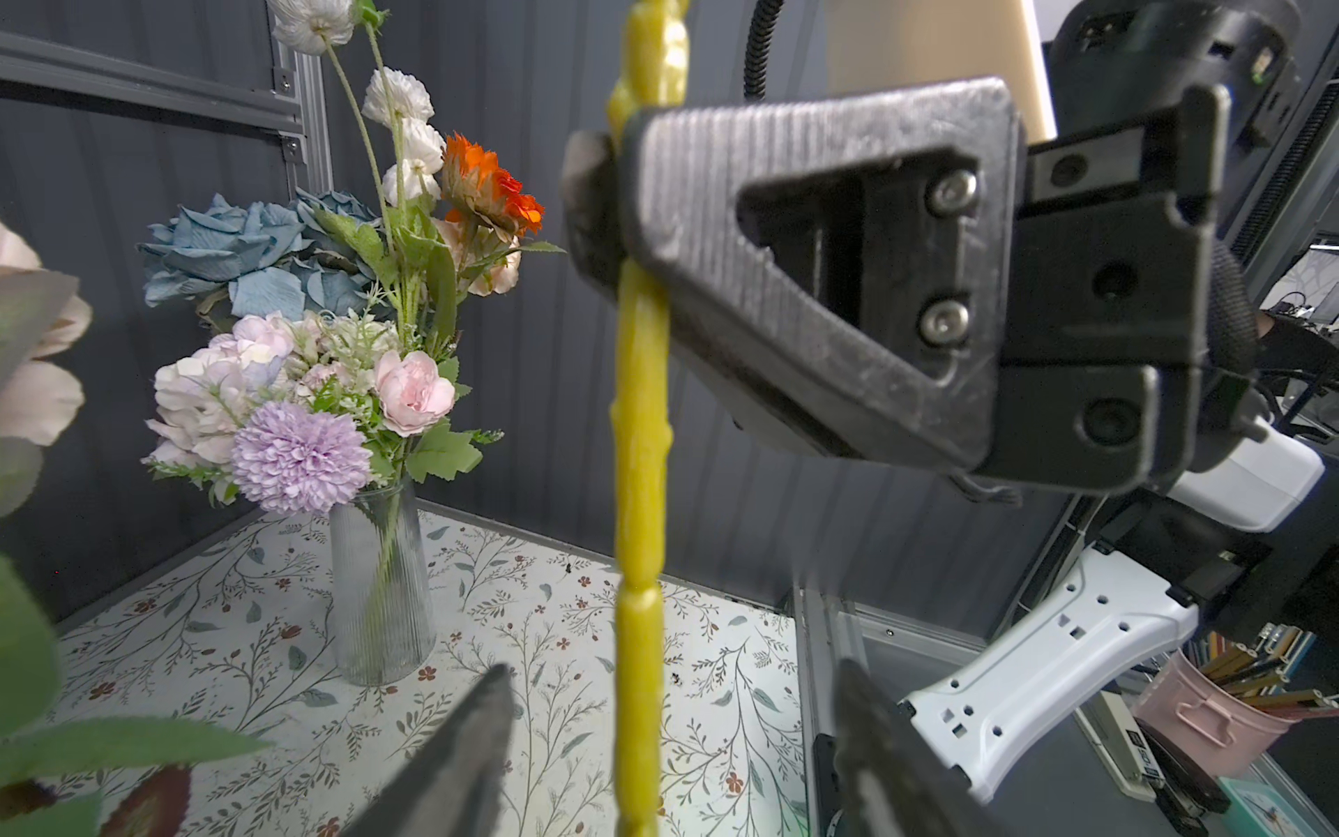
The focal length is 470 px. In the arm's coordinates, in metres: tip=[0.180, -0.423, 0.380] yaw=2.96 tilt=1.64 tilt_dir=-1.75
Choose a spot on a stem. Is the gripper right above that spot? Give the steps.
Stem: pixel (637, 434)
Where the gripper would land: (666, 690)
Error right in the image ≈ -0.013 m
Error up in the image ≈ -0.014 m (measured in the arm's xy plane; from this camera angle, the point appears above the landing spot)
Image right, in the arm's axes = (cos(yaw), sin(yaw)) = (cos(2.96), sin(2.96)) = (-0.984, 0.181)
Image up, in the arm's axes = (-sin(yaw), cos(yaw)) = (-0.181, -0.984)
Move = error right × image right + error up × image up = -0.013 × (-0.984, 0.181) + (-0.014) × (-0.181, -0.984) = (0.015, 0.011) m
New position = tip + move = (0.180, -0.423) + (0.015, 0.011) = (0.195, -0.412) m
Length of the move = √(0.015² + 0.011²) = 0.019 m
Lined up (within 0.02 m)? 0.019 < 0.02, so yes
